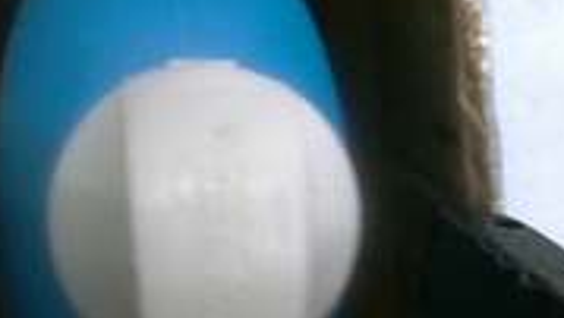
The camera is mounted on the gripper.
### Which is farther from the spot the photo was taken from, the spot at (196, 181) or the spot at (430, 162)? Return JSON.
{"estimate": "spot at (430, 162)"}

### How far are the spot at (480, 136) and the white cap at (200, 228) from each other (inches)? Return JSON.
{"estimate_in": 2}

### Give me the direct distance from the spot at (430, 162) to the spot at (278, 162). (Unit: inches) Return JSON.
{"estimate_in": 2}

